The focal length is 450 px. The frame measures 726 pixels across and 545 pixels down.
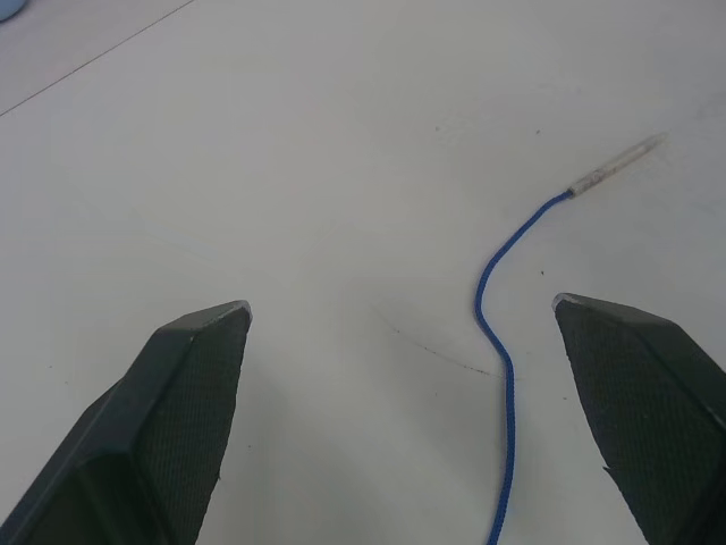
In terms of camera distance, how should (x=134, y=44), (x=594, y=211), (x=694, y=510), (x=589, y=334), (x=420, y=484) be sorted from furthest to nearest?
(x=134, y=44)
(x=594, y=211)
(x=420, y=484)
(x=589, y=334)
(x=694, y=510)

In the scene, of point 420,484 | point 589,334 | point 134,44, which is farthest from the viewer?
point 134,44

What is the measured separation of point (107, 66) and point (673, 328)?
11.90 inches

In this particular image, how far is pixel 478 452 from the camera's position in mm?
133

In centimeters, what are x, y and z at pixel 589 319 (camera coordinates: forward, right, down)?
(8.6, 4.4, 0.9)

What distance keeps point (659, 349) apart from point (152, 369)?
77mm

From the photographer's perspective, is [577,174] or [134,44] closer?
[577,174]

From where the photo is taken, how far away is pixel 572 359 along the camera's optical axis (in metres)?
0.095

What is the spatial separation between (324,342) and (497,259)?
0.229 ft

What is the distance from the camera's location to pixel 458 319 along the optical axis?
156 mm

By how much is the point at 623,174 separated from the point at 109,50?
276 mm

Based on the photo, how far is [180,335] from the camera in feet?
0.236

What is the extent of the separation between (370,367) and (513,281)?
6.1 centimetres

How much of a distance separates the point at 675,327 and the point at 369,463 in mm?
91

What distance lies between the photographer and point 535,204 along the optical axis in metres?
0.178

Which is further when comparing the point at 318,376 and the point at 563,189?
the point at 563,189

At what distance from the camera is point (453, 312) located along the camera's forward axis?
0.518 feet

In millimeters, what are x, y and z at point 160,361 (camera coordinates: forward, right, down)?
(67, -30, 14)

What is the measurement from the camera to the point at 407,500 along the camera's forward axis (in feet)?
0.415

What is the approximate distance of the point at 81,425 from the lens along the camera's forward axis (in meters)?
0.061

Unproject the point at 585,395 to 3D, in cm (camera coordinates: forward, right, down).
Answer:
(8.9, 4.5, 2.5)

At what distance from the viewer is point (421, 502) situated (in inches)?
4.98

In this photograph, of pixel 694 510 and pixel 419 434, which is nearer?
pixel 694 510
